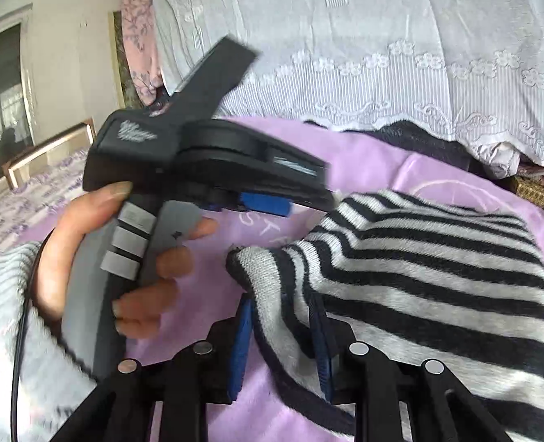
Where along the depth axis is the point at (472, 149), counting from the camera, in cm? No need to be exact. Reply in plain English. Answer: About 37 cm from the camera.
Where along the depth axis is the point at (286, 127), counting from the camera, in cm? No need to be exact. Reply in plain English. Answer: About 57 cm from the camera.
Where along the depth axis is the point at (78, 144), counting from the camera, in cm? No need to be exact. Reply in plain English. Answer: About 111 cm from the camera.
Where along the depth axis is the point at (400, 133), counting from the camera, in cm? No need to be exact. Reply in plain English. Answer: About 47 cm from the camera.
Where along the depth axis is the point at (369, 363), counting from the camera, in cm? No need to be exact. Reply in plain English. Answer: About 6 cm from the camera.
